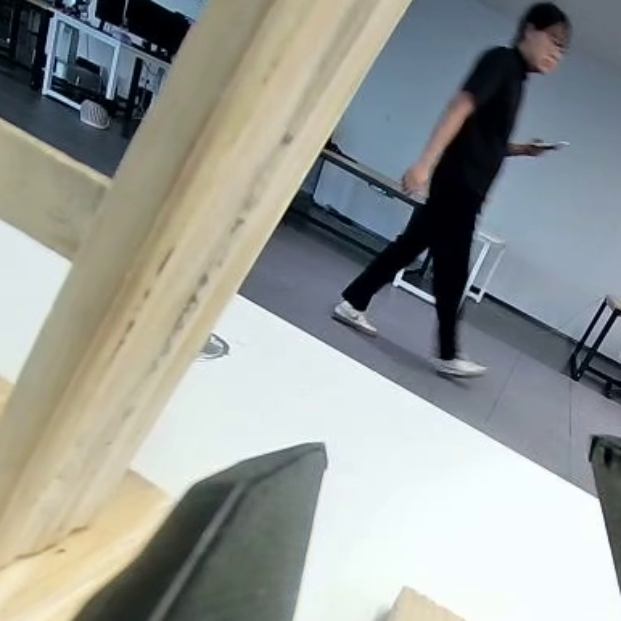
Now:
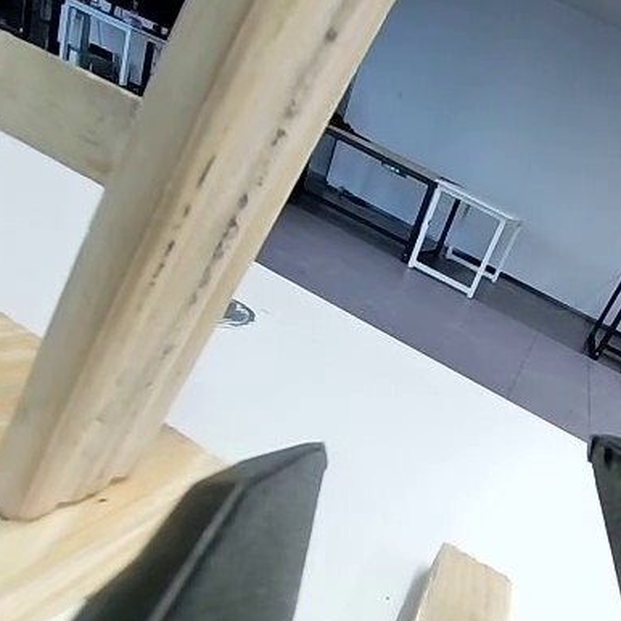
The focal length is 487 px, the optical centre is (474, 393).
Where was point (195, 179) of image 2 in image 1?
[154, 268]
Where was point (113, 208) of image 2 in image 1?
[75, 288]
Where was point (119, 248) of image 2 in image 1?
[81, 326]
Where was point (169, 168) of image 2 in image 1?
[130, 256]
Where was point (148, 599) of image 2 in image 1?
on the gripper
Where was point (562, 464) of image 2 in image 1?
[527, 499]
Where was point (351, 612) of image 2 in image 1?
out of view
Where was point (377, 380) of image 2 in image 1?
[347, 415]
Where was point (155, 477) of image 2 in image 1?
[114, 526]
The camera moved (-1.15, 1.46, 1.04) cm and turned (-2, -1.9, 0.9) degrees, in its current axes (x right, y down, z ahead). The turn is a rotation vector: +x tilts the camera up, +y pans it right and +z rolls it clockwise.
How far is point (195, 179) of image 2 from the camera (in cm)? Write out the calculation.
In image 1: (154, 268)
Lens distortion: small
Without the rotation = (154, 268) rotated by (2, 1.9, -0.9) degrees = (172, 257)
Shift in y = 257 - 179 = 78 px
Pixels from centre = 257 - 393 = -136 px
Depth = (focal length · move down - pixels from centre · move ahead) / shift = (487 · 1.46 - (-136) · 1.04) / 78 = (711.02 - (-141.44)) / 78 = 852.46 / 78 = 10.9 cm
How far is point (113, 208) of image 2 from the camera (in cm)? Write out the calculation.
In image 1: (75, 288)
Lens distortion: small
Without the rotation = (75, 288) rotated by (2, 1.9, -0.9) degrees = (97, 279)
Shift in y = 279 - 208 = 71 px
Pixels from centre = 279 - 393 = -114 px
Depth = (focal length · move down - pixels from centre · move ahead) / shift = (487 · 1.46 - (-114) · 1.04) / 71 = (711.02 - (-118.56)) / 71 = 829.58 / 71 = 11.7 cm
